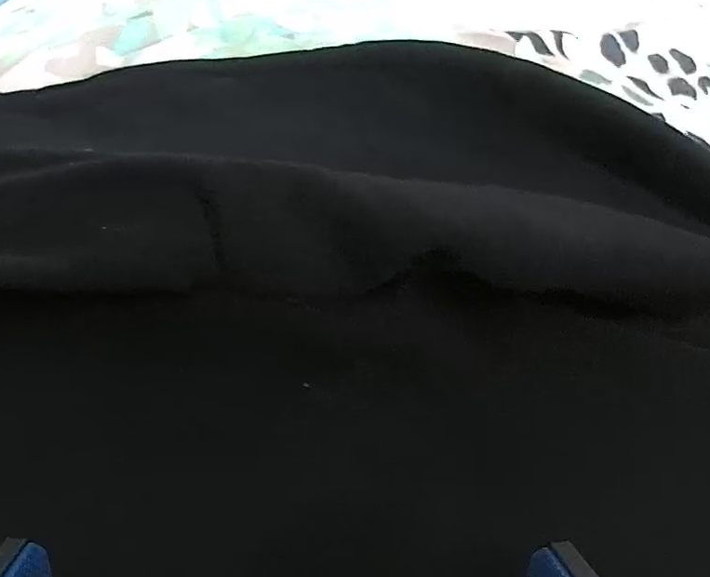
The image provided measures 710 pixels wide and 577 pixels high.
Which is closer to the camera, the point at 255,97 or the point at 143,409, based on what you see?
the point at 143,409

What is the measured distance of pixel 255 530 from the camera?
112mm

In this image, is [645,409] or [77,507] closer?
[77,507]

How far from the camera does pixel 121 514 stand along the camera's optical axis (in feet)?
0.367

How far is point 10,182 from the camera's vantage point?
0.548 feet

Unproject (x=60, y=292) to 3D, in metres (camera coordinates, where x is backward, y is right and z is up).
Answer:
(-0.149, -0.083, 0.001)

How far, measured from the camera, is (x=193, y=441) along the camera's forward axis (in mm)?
126

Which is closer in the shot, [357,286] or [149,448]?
[149,448]

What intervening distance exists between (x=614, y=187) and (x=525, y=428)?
14.4cm

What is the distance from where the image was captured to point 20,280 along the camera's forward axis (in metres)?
0.142

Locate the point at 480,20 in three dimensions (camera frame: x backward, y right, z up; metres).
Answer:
(-0.407, 0.101, 0.211)

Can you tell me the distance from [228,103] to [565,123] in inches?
6.09

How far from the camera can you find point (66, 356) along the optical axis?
5.51 inches

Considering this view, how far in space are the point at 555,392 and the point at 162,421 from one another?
9.8cm

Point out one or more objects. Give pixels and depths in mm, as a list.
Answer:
- black pants (255, 435): 128 mm

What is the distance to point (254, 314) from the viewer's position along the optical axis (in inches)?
5.91

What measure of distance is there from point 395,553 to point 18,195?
0.156 meters

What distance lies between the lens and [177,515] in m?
0.113
